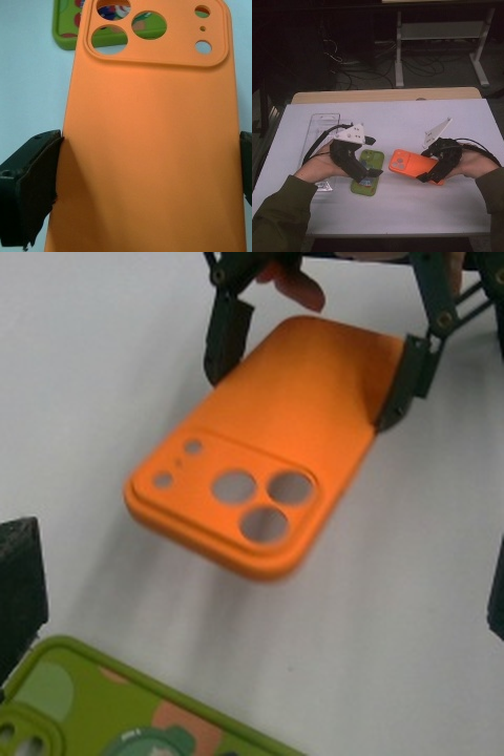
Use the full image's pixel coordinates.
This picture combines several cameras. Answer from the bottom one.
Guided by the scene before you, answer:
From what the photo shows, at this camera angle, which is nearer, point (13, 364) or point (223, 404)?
point (223, 404)

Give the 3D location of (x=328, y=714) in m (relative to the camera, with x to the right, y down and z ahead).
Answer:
(0.035, 0.096, 0.210)

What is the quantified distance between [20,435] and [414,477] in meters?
0.261

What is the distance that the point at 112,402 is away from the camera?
32.1cm

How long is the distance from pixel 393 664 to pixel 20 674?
0.175 meters

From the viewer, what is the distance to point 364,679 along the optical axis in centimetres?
22.0

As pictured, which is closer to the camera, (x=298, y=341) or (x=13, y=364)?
(x=298, y=341)

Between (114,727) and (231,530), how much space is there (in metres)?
0.107

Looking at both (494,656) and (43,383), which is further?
(43,383)

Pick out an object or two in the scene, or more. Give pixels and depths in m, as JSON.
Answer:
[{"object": "orange case", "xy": [276, 450], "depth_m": 0.181}]

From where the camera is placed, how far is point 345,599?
244 mm

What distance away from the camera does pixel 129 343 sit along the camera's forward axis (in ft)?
1.182

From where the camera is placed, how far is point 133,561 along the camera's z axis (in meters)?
0.249

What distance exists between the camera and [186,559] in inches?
9.91

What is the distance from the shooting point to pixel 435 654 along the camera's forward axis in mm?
229

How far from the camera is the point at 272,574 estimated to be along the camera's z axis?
0.152m

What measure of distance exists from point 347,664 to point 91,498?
172mm

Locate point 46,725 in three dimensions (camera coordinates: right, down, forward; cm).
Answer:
(-8.7, 9.4, 18.8)
